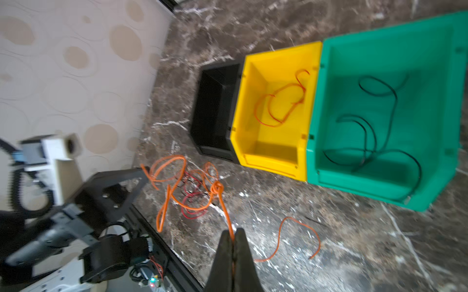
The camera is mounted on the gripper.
Q: Which is nearer to the camera, would you say: the green plastic bin at column 408, row 59 or the black bin at column 213, row 110?
A: The green plastic bin.
Q: How far into the scene is the yellow plastic bin at column 270, row 148, counting from the camera, in inches?
A: About 12.4 inches.
Q: What's the yellow plastic bin at column 270, row 148's width, in inches?
A: About 4.7 inches.
